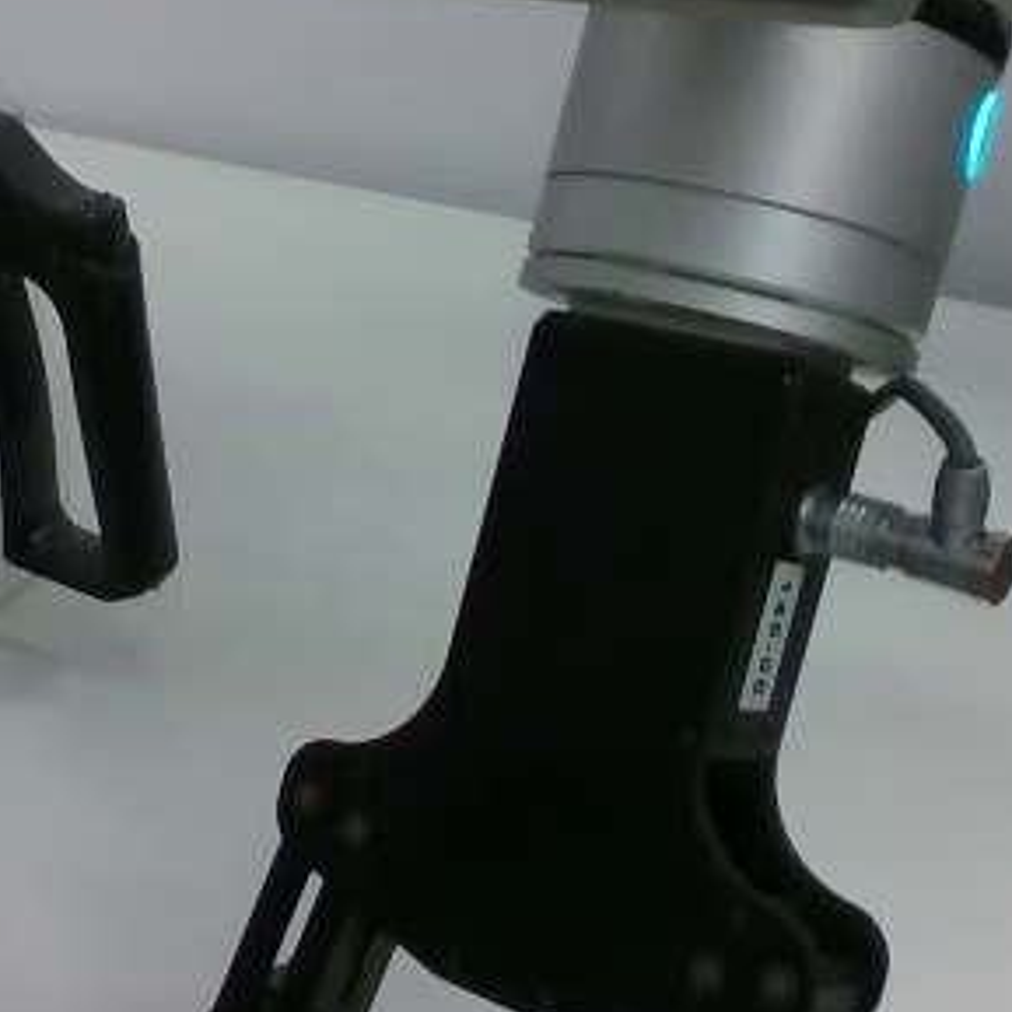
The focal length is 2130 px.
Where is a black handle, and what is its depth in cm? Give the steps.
Pixel: (8, 225)
Edges: (8, 116), (115, 598)
Apparent span = sqrt((115 - 8)^2 + (598 - 116)^2) = 494 px
Physical span ≈ 11.1 cm
Distance from the camera = focal length * physical span / apparent span = 2130 * 11.1 / 494 = 47.9 cm
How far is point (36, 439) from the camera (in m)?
0.49
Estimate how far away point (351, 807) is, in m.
0.29
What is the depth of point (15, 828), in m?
0.44
